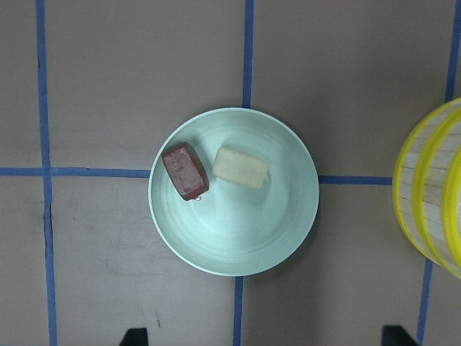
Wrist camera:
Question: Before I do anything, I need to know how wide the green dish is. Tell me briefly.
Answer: Maybe 199 mm.

